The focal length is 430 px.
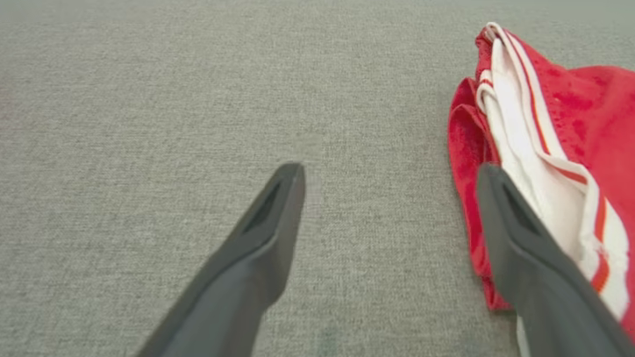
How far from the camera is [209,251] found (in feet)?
0.57

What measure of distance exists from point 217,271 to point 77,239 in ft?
0.43

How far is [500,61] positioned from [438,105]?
49mm

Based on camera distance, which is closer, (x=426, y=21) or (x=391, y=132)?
(x=391, y=132)

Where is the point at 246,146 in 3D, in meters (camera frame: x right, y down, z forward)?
(-0.033, -0.016, 0.212)

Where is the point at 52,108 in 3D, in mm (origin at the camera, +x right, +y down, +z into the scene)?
(-139, -37, 240)

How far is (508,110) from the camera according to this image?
169 mm

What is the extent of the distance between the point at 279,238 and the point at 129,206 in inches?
5.05

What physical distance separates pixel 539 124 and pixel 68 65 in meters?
0.27

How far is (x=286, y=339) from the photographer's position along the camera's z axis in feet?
0.49

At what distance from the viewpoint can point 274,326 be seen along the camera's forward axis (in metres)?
0.15

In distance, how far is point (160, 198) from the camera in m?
0.19

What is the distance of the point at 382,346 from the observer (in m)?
0.14

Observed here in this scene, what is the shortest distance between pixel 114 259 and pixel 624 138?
0.694 ft

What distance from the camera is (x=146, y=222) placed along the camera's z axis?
0.603ft

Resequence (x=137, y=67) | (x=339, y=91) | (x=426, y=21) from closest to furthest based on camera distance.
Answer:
1. (x=339, y=91)
2. (x=137, y=67)
3. (x=426, y=21)

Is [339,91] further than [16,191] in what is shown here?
Yes

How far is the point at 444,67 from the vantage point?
25.5 cm

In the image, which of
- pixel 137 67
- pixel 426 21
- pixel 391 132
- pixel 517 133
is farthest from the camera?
pixel 426 21

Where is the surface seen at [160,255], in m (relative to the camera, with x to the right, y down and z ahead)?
(-0.059, 0.029, 0.173)

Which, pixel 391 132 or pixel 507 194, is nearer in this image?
pixel 507 194

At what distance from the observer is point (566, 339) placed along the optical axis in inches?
2.45

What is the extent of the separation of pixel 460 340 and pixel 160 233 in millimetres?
121
